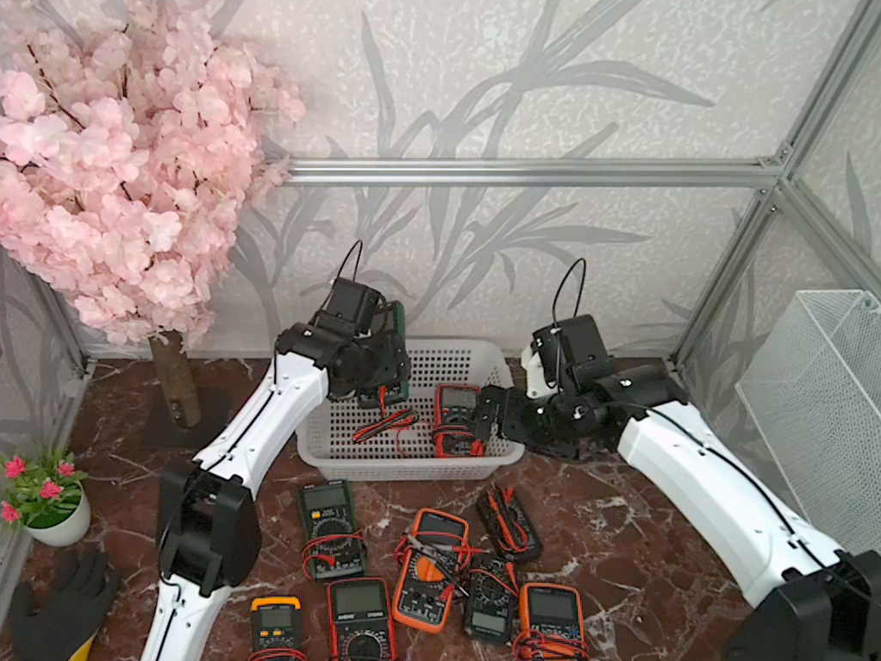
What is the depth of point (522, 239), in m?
1.083
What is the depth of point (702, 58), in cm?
86.4
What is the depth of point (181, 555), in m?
0.643
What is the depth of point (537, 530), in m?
0.986
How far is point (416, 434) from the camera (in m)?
1.109
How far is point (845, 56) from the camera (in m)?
0.830
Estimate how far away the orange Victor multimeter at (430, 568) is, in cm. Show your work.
Endpoints: (414, 626), (445, 509)
Real size ≈ 17.7 cm
Size in the image = √((445 - 414)² + (626 - 509)²) = 121 px
Focal length ≈ 630 px
Depth = focal length · real size / size in the image = 630 · 17.7 / 121 = 92.2 cm
